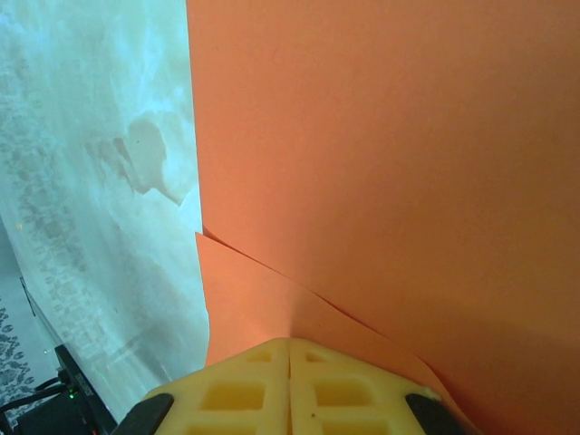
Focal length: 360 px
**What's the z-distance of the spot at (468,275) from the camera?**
~0.057 metres

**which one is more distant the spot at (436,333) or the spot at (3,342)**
the spot at (3,342)

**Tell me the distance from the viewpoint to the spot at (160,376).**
~0.188 metres

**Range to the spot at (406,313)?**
~0.066 metres

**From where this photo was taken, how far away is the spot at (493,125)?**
~0.048 metres

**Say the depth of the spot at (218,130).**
~0.088 metres

